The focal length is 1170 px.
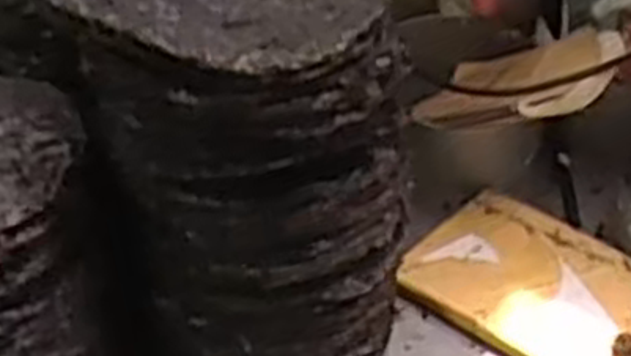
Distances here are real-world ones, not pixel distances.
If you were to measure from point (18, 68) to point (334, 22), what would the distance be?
10.44 inches

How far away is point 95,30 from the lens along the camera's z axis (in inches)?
25.73

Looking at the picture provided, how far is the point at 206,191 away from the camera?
27.71 inches

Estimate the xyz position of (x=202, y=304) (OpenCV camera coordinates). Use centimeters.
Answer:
(-7.3, 8.3, 76.5)

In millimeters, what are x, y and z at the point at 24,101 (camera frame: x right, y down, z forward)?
(-191, -50, 798)

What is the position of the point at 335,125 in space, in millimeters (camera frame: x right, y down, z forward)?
(12, -31, 696)

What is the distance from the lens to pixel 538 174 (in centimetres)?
102.6

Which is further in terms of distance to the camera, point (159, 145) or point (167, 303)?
point (167, 303)

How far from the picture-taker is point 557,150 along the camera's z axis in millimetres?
1057

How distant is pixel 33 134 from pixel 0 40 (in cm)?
10.0

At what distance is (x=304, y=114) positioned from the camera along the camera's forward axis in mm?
678

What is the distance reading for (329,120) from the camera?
27.28 inches

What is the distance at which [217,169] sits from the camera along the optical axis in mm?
688

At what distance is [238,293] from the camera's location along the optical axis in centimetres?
75.1

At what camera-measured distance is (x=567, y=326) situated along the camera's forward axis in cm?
88.2

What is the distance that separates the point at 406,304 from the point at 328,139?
25.9 centimetres

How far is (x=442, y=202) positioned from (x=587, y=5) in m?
0.214

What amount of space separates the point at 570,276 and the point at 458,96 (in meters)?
0.191

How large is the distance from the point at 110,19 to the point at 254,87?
3.31 inches
